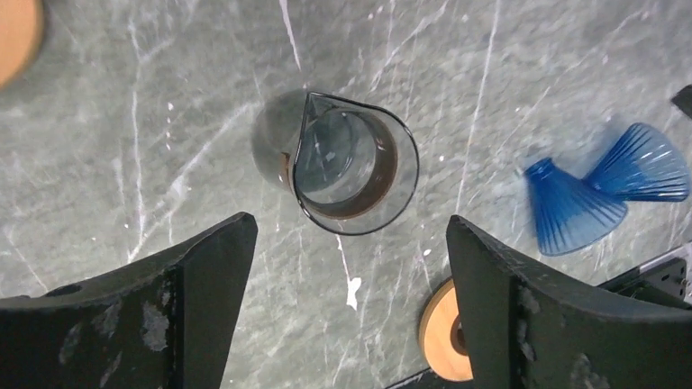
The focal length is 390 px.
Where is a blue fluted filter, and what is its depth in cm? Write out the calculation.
Pixel: (580, 213)
Edges: (533, 210), (611, 195)
Size in the image = sqrt((611 - 533)**2 + (210 - 195)**2) = 79 px
Actual size ~ 7.7 cm
Depth = focal length * actual size / size in the image = 390 * 7.7 / 79 = 38.0 cm
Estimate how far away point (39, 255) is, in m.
0.273
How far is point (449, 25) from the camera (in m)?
0.353
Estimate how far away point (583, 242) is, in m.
0.404
